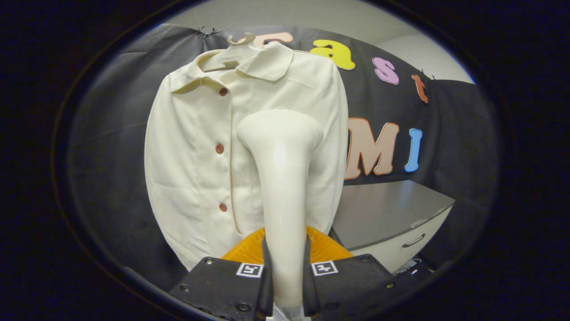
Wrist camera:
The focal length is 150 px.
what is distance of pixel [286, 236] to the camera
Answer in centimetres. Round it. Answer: 10 cm.
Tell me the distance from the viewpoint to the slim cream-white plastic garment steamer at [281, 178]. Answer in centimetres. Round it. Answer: 12 cm.
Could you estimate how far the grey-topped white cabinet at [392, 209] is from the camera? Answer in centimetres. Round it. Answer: 30 cm.
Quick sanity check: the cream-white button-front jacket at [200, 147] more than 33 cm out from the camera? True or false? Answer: False.
